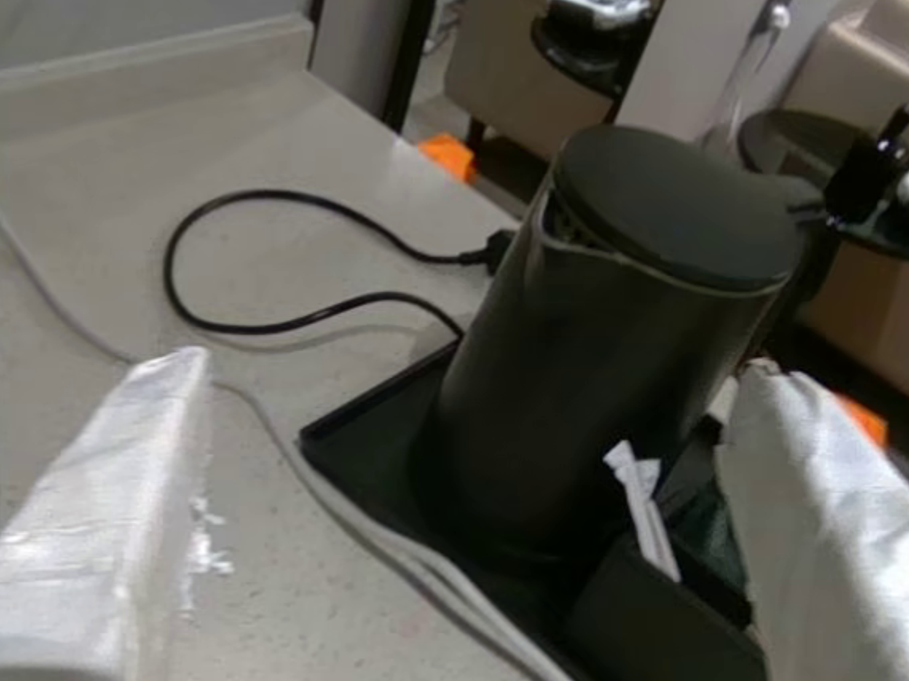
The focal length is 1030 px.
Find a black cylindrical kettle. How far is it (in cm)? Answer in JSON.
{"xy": [654, 255], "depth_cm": 41.7}
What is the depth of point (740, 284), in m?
0.418
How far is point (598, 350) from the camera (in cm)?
43.9
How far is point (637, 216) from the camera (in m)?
0.431
